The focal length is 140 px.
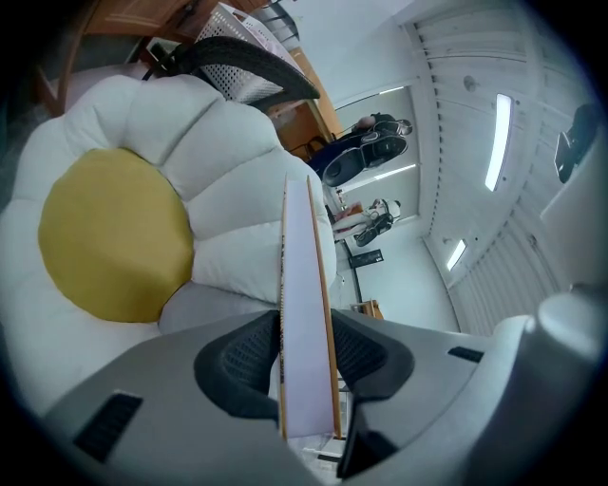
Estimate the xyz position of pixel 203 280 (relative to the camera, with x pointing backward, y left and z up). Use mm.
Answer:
(-311, 238, -99)

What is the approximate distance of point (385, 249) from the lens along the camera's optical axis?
4967 mm

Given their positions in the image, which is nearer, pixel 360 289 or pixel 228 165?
pixel 228 165

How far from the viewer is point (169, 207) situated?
0.979 feet

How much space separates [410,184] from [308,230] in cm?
476.4

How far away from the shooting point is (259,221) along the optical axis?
339mm

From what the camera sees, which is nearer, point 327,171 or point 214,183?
point 214,183

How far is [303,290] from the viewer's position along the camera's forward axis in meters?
0.095

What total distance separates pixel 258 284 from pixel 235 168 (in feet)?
1.021

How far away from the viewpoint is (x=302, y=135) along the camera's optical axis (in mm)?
2138

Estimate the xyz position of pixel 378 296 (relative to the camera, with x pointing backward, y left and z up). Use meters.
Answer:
(-4.275, -2.567, -1.860)

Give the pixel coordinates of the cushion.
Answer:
[113,228]

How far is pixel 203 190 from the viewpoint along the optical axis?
0.358 metres

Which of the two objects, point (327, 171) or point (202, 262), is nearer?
point (202, 262)

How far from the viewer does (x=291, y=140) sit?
224.1 cm

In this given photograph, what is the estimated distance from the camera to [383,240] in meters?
5.086

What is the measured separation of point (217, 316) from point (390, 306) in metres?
5.236

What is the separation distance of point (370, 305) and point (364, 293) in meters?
1.215
